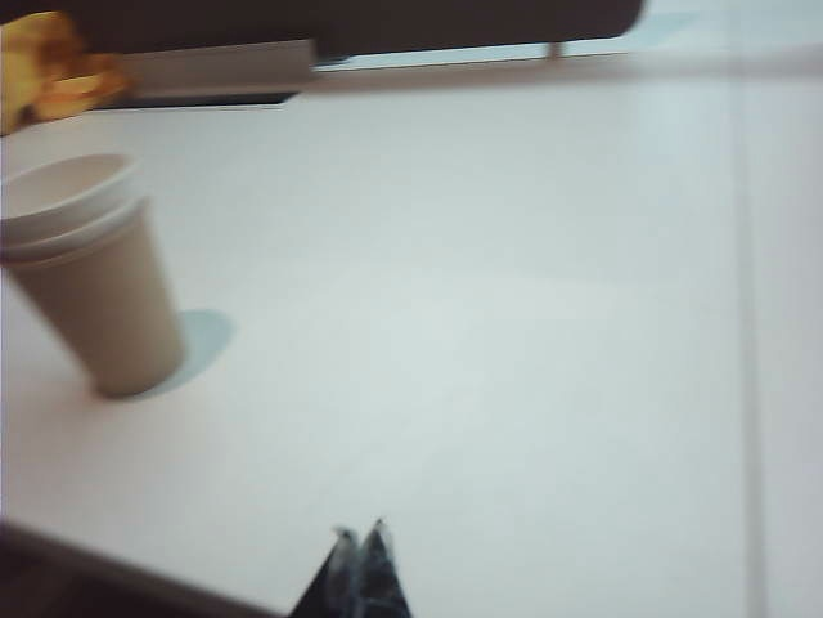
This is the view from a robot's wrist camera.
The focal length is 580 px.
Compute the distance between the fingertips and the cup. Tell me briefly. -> It's 238 mm.
